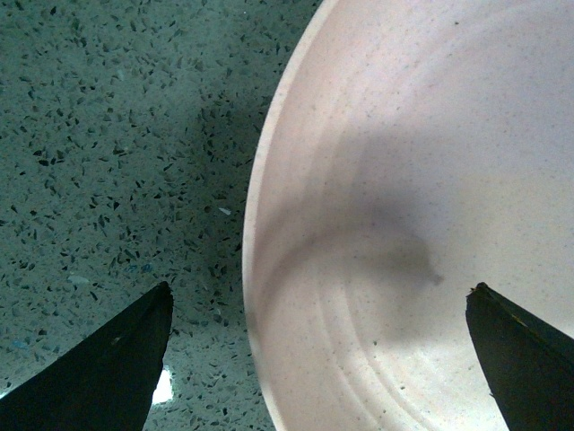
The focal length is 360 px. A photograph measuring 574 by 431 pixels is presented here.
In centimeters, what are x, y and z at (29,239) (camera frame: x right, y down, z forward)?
(-8.0, 0.6, 11.0)

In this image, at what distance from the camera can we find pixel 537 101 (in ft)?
0.375

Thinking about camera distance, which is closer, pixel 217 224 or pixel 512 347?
pixel 512 347

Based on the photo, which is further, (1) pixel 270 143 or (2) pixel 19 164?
(2) pixel 19 164

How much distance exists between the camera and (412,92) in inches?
4.37

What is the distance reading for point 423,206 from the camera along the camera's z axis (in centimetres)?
11.4

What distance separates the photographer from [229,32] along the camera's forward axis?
0.357 feet

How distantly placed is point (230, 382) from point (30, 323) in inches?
2.60

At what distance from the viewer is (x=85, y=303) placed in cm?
11.2

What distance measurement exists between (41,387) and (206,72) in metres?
0.090

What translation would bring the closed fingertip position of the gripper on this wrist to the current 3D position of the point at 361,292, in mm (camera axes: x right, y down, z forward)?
(15, 1, 13)

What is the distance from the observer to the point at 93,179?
0.359 feet

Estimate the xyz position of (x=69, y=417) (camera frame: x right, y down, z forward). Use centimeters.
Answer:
(-3.5, 3.2, 5.8)

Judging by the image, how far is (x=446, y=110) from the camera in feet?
0.369

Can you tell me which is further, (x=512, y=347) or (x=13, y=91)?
(x=13, y=91)

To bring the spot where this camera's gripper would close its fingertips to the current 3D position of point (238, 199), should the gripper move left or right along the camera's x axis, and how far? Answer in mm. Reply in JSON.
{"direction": "left", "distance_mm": 24}

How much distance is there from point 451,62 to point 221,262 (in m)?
0.096

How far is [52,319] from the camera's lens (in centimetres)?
11.2

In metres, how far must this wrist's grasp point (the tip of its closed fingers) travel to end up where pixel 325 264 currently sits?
0.012

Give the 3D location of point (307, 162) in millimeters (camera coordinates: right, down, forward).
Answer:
(6, -17, 105)

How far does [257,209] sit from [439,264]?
6.6 cm

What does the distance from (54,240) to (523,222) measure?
15.0 centimetres

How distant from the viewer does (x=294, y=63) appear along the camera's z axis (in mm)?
83

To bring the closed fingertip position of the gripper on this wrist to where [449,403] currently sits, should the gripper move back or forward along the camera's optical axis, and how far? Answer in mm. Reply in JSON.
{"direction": "forward", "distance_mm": 19}

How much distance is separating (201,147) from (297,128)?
33 millimetres
